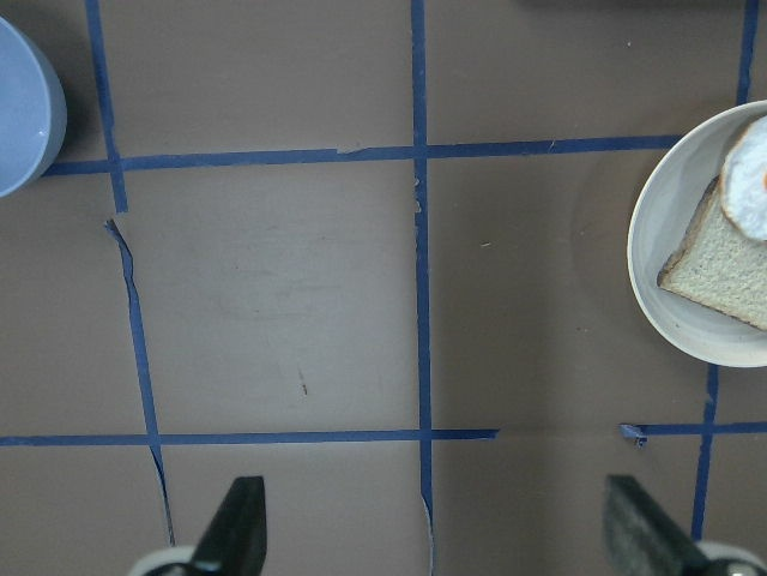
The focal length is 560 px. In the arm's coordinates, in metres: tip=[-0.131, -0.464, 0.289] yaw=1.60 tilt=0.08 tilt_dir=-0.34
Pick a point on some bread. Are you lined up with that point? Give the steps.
Bread: at (717, 267)
Spot straight below the gripper: (414, 289)
Error right in the image ≈ 0.230 m
Error up in the image ≈ 0.019 m
Image right, in the arm's axes = (cos(yaw), sin(yaw)) = (cos(1.60), sin(1.60)) = (-0.029, 1.000)
Image up, in the arm's axes = (-sin(yaw), cos(yaw)) = (-1.000, -0.029)
Move = error right × image right + error up × image up = 0.230 × (-0.029, 1.000) + 0.019 × (-1.000, -0.029) = (-0.026, 0.229) m
Goal = tip + move = (-0.131, -0.464) + (-0.026, 0.229) = (-0.157, -0.235) m
Length of the move = √((-0.026)² + 0.229²) = 0.230 m
Lined up (within 0.02 m)? 0.230 ≥ 0.02, so no
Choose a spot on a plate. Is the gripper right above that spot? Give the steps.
Plate: at (699, 330)
Spot straight below the gripper: (414, 289)
Error right in the image ≈ 0.228 m
Error up in the image ≈ -0.034 m
Image right, in the arm's axes = (cos(yaw), sin(yaw)) = (cos(1.60), sin(1.60)) = (-0.029, 1.000)
Image up, in the arm's axes = (-sin(yaw), cos(yaw)) = (-1.000, -0.029)
Move = error right × image right + error up × image up = 0.228 × (-0.029, 1.000) + (-0.034) × (-1.000, -0.029) = (0.027, 0.229) m
Goal = tip + move = (-0.131, -0.464) + (0.027, 0.229) = (-0.104, -0.235) m
Length of the move = √(0.027² + 0.229²) = 0.231 m
Lined up (within 0.02 m)? 0.231 ≥ 0.02, so no
